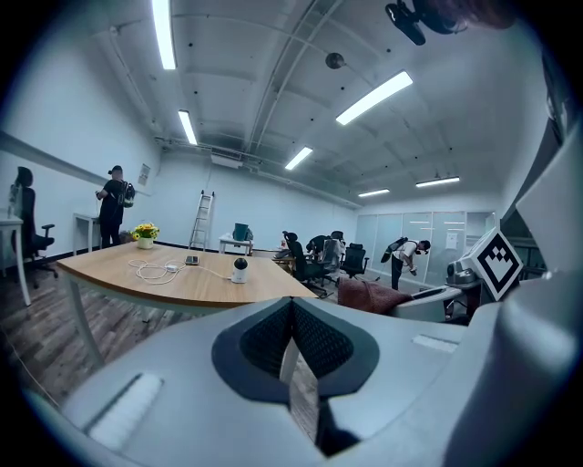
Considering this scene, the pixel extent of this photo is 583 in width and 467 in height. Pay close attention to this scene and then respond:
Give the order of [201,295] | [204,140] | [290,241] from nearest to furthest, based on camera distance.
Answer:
[201,295] < [290,241] < [204,140]

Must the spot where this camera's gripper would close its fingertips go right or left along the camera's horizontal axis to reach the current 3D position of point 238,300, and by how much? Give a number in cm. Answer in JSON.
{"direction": "left", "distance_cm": 19.6}

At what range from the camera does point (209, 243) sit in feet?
12.871

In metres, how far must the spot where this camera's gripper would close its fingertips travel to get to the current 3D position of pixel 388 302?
0.136

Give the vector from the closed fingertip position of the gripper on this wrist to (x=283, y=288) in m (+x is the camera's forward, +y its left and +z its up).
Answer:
(0.516, 0.041, -0.222)

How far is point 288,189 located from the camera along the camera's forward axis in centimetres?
505.5

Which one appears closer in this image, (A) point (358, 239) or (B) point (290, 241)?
(B) point (290, 241)

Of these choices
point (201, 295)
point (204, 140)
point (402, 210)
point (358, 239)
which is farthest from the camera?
point (358, 239)

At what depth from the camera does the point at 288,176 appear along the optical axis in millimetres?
4684

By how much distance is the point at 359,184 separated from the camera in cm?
560.8

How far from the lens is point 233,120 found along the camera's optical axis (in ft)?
8.834

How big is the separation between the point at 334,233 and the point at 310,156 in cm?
300.2

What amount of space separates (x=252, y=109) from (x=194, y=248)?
4.080 meters

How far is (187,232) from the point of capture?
3640 mm

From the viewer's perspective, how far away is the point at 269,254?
2.008 meters

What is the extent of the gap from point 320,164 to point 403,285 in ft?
16.334

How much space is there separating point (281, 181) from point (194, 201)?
298.0cm

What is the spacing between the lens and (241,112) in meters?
2.442

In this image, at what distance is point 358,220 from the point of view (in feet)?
20.644

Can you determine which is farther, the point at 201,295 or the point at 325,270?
the point at 325,270

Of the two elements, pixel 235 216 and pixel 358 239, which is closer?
pixel 235 216

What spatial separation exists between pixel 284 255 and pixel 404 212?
16.801 ft

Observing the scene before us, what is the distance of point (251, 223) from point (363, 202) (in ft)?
17.364

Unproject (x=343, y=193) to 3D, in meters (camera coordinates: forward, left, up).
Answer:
(5.806, -2.380, 1.664)

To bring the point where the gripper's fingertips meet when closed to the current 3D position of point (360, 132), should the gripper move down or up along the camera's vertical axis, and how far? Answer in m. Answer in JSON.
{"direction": "up", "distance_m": 2.558}

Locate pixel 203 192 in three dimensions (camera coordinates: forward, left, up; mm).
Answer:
(3845, 2744, 1204)

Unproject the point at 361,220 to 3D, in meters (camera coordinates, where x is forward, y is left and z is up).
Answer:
(6.134, -3.370, 0.514)
